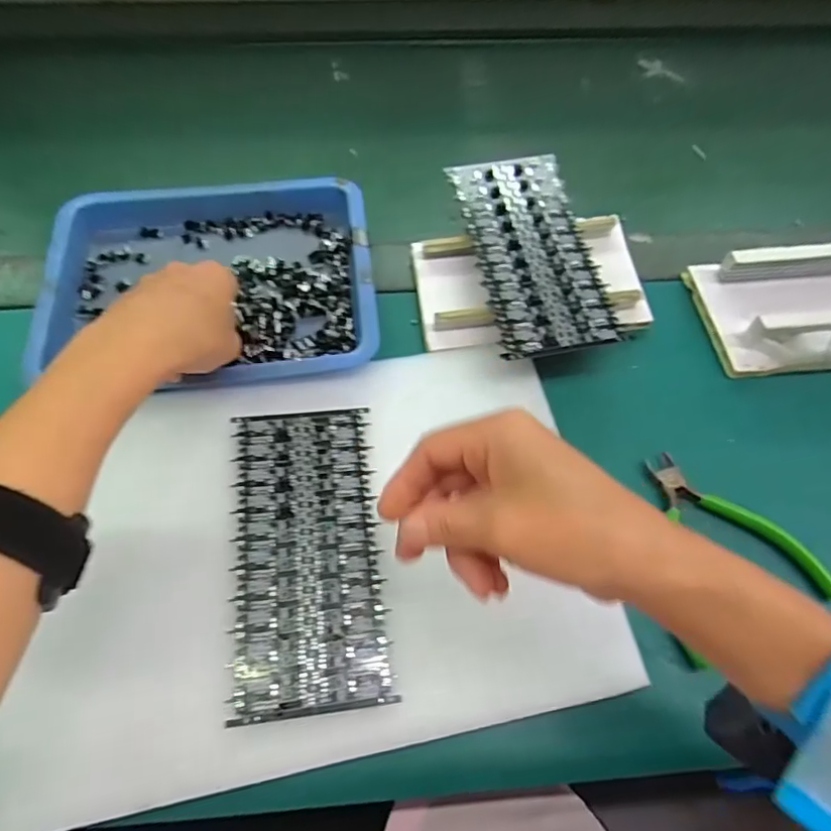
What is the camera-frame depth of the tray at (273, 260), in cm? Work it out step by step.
Edges: (33, 311), (375, 289)
True span across the line of sight ~ 23.9 cm
Apparent span = sqrt((375 - 33)**2 + (311 - 289)**2) = 343 px
Focal length ~ 570 px
Depth = focal length * true span / apparent span = 570 * 23.9 / 343 = 39.7 cm
